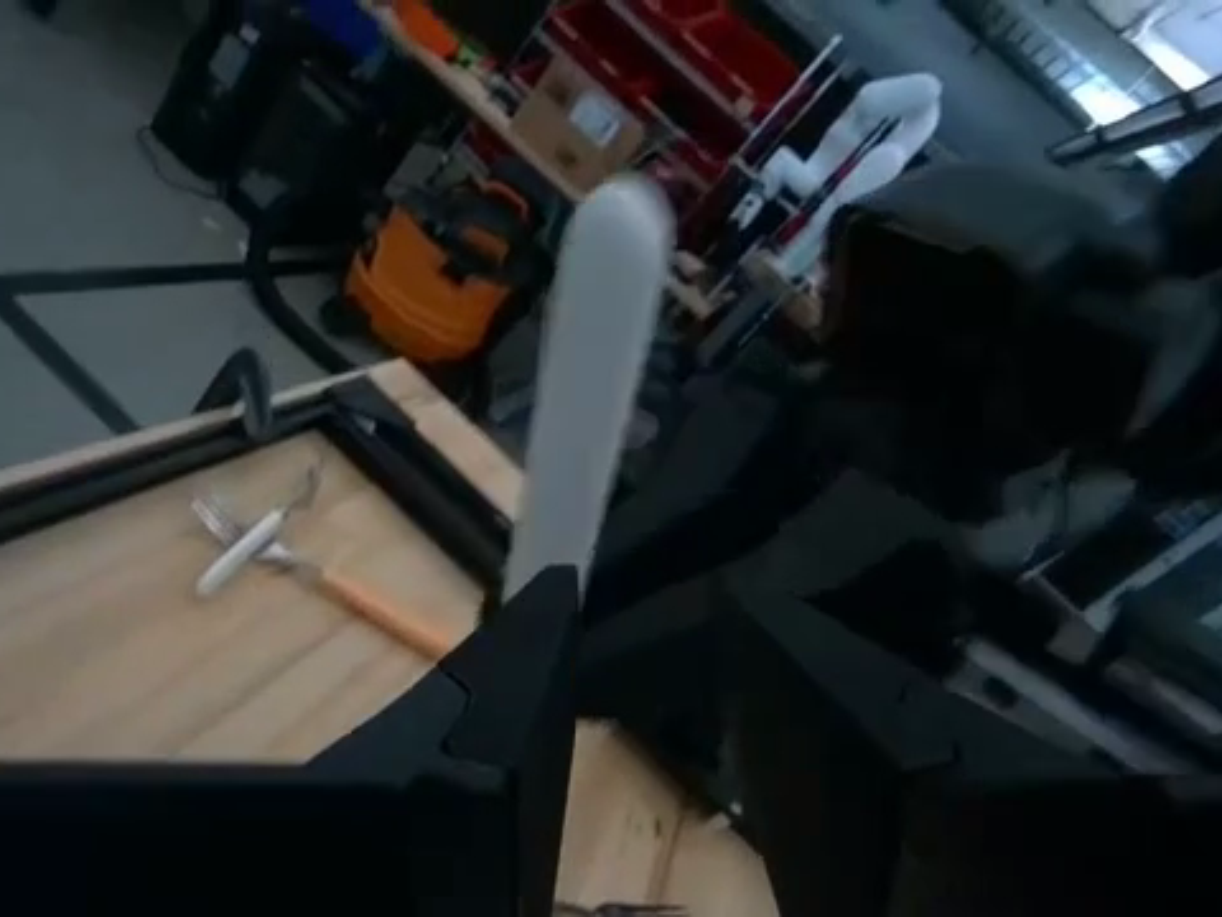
(1) Does the orange shop vacuum fit in 0.26 meters of space side to side?
Solution: No
(2) Estimate depth: the orange shop vacuum.
Solution: 2.54 meters
